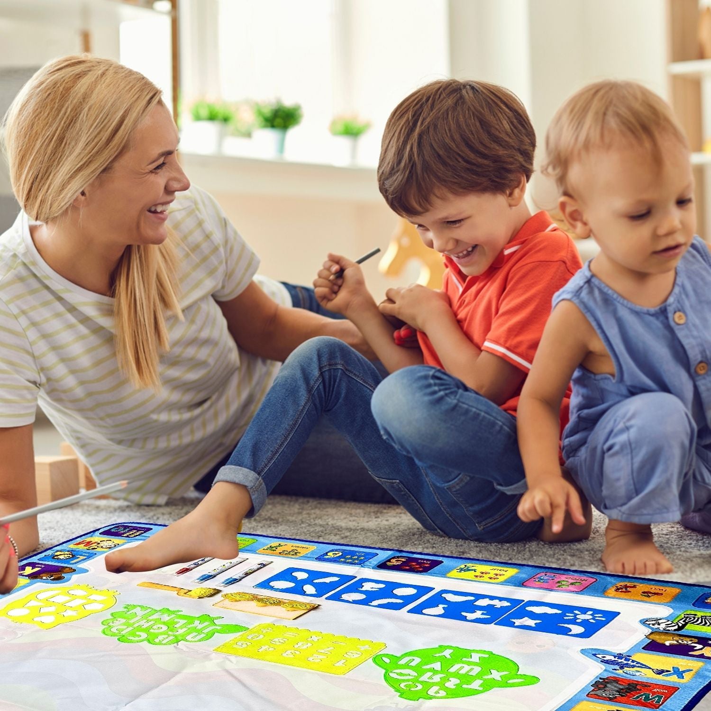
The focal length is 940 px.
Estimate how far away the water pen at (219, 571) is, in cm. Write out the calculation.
Opposite edges: (196, 582), (241, 558)
Physical size parallel to the image plane ≈ 5.6 cm
Apparent size = √((241 − 196)² + (582 − 558)²) = 51 px
Distance = focal length × physical size / apparent size = 940 × 5.6 / 51 = 103.2 cm
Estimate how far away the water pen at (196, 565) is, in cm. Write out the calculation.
Opposite edges: (176, 574), (209, 557)
Physical size parallel to the image plane ≈ 4.1 cm
Apparent size = √((209 − 176)² + (574 − 557)²) = 37 px
Distance = focal length × physical size / apparent size = 940 × 4.1 / 37 = 104.2 cm
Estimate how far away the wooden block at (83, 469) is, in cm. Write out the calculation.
Opposite edges: (65, 441), (88, 490)
Physical size parallel to the image plane ≈ 8.9 cm
Apparent size = √((88 − 65)² + (490 − 441)²) = 54 px
Distance = focal length × physical size / apparent size = 940 × 8.9 / 54 = 154.9 cm
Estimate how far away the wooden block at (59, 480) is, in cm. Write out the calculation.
Opposite edges: (57, 455), (57, 500)
Physical size parallel to the image plane ≈ 7.0 cm
Apparent size = 500 − 455 = 45 px
Distance = focal length × physical size / apparent size = 940 × 7.0 / 45 = 146.2 cm
